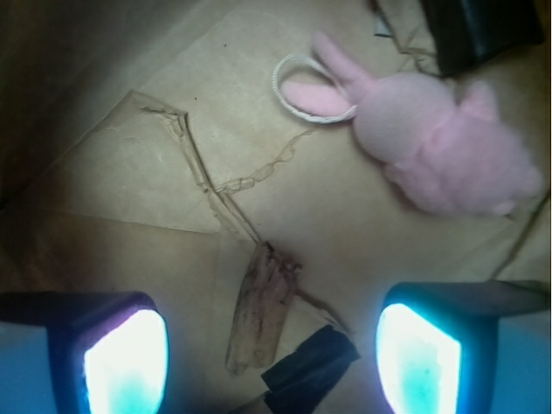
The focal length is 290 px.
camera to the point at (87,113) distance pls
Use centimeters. about 12.4 cm
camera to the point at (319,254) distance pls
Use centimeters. about 13.4 cm
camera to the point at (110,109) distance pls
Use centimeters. about 12.5 cm
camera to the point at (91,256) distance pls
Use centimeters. about 13.6 cm
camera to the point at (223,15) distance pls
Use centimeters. about 11.8 cm
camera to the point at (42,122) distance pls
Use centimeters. about 12.0 cm
